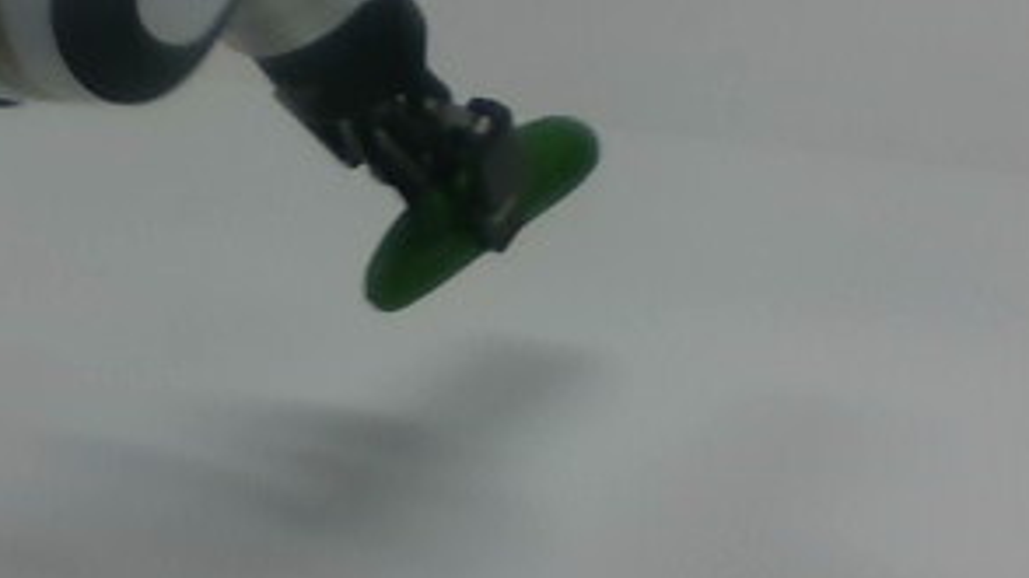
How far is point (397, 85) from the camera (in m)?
0.937
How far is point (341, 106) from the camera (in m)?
0.937
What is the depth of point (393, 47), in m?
0.928
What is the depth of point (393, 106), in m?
0.954
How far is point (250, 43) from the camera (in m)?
0.907
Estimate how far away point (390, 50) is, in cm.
92.8
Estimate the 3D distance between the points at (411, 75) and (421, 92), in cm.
1.2
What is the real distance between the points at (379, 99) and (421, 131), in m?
0.032
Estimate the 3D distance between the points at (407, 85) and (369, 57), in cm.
2.8
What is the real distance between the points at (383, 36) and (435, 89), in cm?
4.5
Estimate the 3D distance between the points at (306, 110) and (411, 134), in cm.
5.4
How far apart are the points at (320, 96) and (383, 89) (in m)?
0.028
